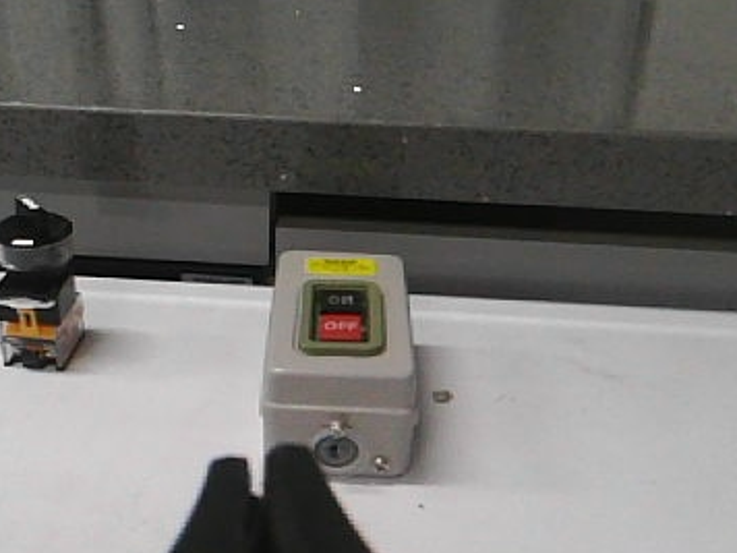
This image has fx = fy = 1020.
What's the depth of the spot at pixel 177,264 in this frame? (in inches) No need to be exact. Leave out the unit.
21

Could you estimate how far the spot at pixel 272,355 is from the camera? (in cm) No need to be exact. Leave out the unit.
39

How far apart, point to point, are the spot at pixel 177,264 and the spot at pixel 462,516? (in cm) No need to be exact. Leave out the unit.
23

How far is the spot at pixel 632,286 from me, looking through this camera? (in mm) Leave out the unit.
541

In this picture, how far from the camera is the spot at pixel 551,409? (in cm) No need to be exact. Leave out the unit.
45

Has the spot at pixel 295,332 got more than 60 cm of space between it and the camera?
nope

